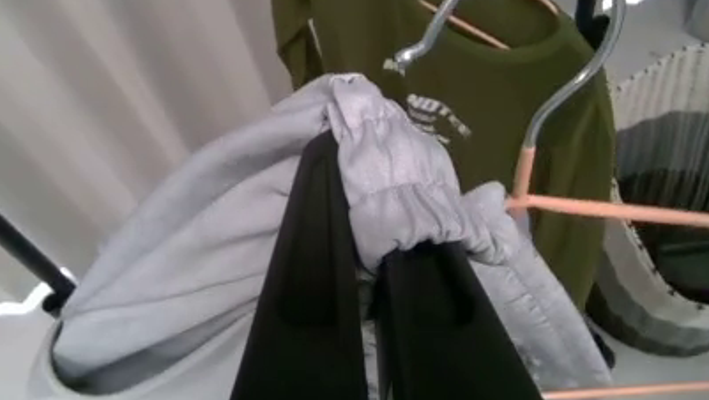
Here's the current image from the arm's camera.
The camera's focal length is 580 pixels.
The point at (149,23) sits 113 cm from the camera.
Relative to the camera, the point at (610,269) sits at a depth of 104 cm.
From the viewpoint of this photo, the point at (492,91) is 62 cm away.
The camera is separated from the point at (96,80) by 118 cm.
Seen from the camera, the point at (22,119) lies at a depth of 117 cm.
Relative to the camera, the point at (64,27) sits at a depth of 106 cm.
